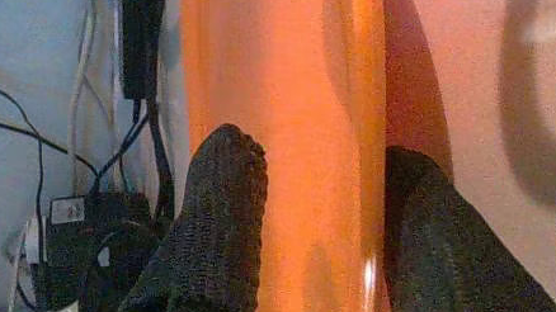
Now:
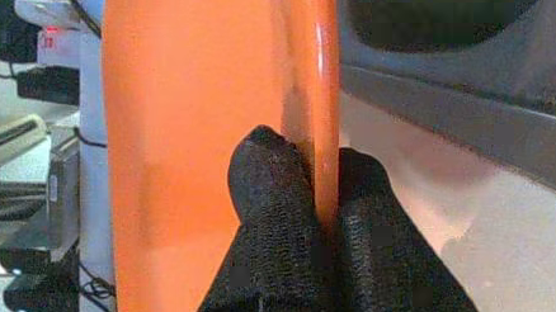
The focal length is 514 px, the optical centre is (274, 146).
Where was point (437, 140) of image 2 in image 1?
out of view
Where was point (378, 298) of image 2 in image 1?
on the gripper
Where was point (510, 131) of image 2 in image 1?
out of view
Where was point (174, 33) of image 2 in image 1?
out of view
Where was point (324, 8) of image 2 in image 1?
moved
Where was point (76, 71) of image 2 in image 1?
out of view
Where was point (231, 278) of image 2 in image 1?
on the gripper
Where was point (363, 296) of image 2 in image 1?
on the gripper
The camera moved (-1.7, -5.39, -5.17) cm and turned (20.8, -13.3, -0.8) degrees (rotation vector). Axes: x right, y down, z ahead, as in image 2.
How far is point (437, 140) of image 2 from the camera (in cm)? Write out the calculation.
In image 1: out of view, so can't triangulate
Depth ≈ 23.0 cm
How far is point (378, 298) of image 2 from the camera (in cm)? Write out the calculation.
In image 1: it moves with the camera, so can't triangulate
Depth ≈ 6.3 cm
